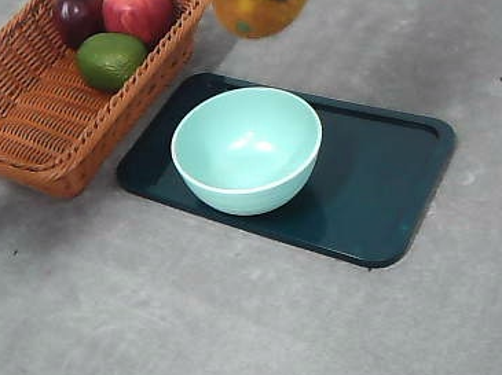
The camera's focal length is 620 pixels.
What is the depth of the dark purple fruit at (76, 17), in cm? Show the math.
True size ≈ 5.3 cm
Opposite edges: (52, 17), (101, 17)
Size in the image = 101 − 52 = 49 px
Depth = focal length × true size / size in the image = 620 × 5.3 / 49 = 67.1 cm
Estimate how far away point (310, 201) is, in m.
0.515
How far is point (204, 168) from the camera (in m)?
0.525
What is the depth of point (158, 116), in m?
0.612
